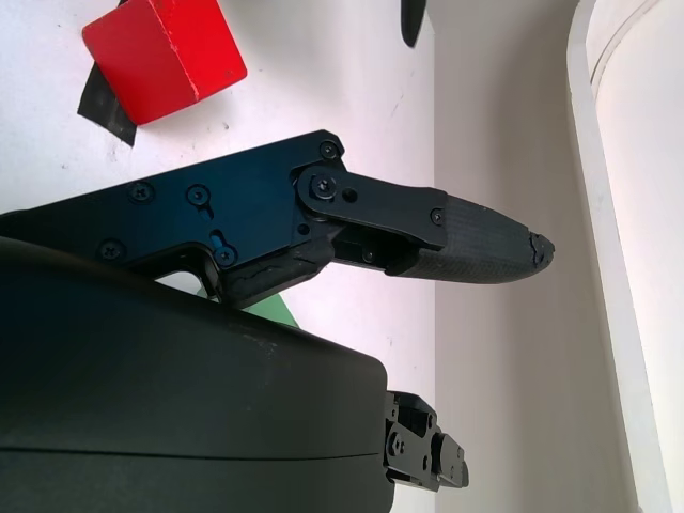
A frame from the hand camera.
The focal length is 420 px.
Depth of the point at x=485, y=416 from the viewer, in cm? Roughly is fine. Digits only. 72
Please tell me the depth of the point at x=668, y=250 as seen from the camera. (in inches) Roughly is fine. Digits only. 30
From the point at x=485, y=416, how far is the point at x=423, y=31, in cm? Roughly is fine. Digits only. 83
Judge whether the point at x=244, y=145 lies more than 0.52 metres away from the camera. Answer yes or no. No
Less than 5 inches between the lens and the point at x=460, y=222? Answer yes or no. Yes
